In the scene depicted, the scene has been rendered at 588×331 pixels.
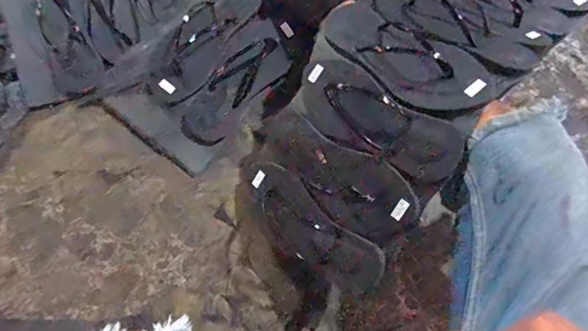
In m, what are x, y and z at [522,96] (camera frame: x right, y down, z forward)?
(0.373, -0.113, 0.713)

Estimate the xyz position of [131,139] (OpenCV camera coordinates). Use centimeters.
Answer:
(-25.6, -4.1, 68.8)

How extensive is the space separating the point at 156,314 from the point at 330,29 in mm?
476

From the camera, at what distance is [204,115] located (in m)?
0.70

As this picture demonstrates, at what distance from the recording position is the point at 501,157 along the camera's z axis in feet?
1.54

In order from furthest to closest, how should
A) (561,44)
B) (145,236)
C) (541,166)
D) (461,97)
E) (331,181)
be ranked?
(561,44)
(145,236)
(331,181)
(461,97)
(541,166)

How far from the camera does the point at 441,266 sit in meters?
0.50

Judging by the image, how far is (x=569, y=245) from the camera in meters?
0.44

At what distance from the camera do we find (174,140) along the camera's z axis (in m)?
0.69

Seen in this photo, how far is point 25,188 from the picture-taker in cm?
66.7

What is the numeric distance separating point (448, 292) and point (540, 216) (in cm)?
13.0

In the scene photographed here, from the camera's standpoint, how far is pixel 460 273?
19.12 inches

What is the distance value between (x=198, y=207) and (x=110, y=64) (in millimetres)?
272

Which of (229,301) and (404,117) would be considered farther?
(229,301)

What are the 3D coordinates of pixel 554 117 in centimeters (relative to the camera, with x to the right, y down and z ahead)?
(28.7, -5.2, 48.1)

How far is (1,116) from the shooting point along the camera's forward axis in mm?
689

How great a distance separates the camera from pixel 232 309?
62.1cm

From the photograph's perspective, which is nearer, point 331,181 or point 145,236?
point 331,181

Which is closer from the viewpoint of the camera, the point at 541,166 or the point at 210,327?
the point at 541,166

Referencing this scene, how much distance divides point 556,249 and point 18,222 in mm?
712

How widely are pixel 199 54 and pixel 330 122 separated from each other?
0.864 feet

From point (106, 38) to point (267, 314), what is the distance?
503mm

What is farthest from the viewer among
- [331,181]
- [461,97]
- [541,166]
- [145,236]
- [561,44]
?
[561,44]
